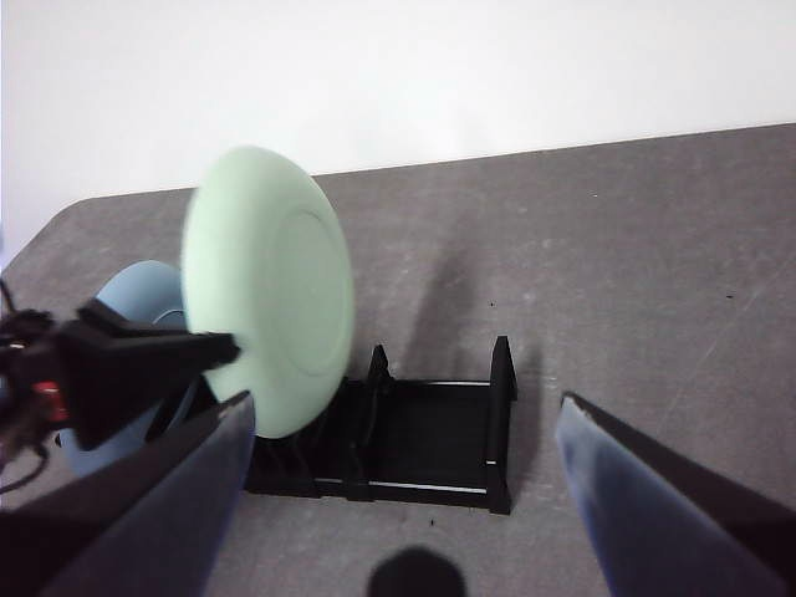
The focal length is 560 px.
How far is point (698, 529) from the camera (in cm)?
8.1
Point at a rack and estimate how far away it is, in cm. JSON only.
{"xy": [437, 448], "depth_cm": 49.4}
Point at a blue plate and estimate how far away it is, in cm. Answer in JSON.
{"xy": [138, 296], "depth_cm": 45.6}
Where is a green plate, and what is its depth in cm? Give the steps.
Pixel: (268, 291)
Edge pixels: (249, 145), (286, 435)
Apparent size = sqrt((286 - 249)**2 + (435 - 145)**2) = 292 px
True size ~ 19.8 cm
Depth = focal length * true size / apparent size = 560 * 19.8 / 292 = 38.0 cm
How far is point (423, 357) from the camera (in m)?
0.578
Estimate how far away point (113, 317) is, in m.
0.339
